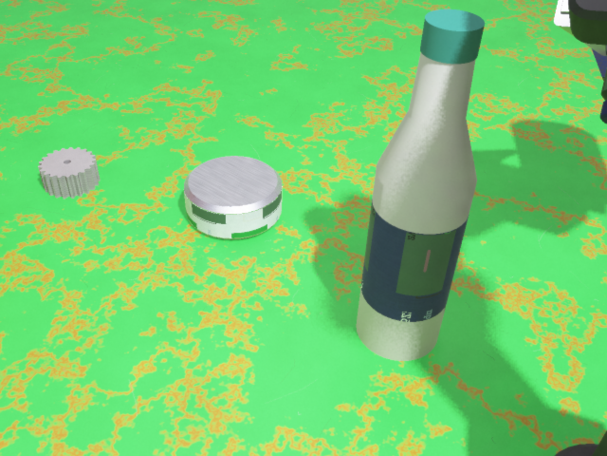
depth at the gear at pixel <69, 172> = 568 mm
further back: the can at pixel <233, 197> or the bottle at pixel <422, 197> = the can
shallower of point <548, 188> and point <296, 337> = point <296, 337>
point <457, 93> camera depth = 332 mm
point <60, 187> distance from viewpoint = 572 mm
